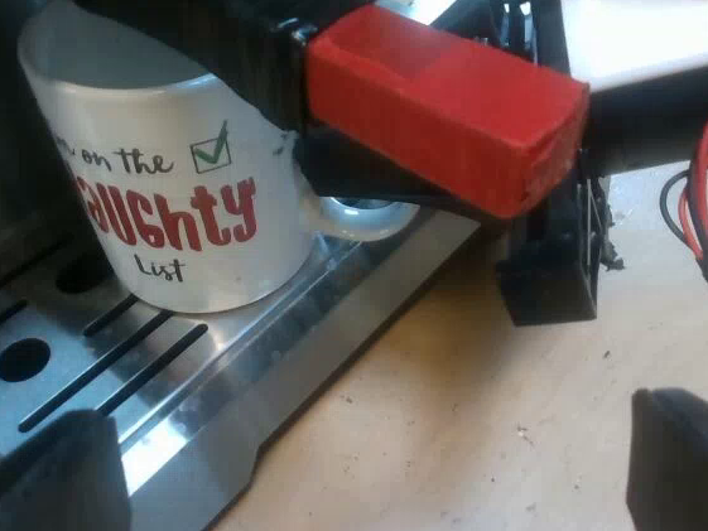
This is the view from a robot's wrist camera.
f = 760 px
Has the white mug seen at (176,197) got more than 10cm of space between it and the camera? yes
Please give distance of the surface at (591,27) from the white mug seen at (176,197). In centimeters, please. approx. 12.6cm
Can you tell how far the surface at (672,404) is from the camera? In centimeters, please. approx. 10.8cm
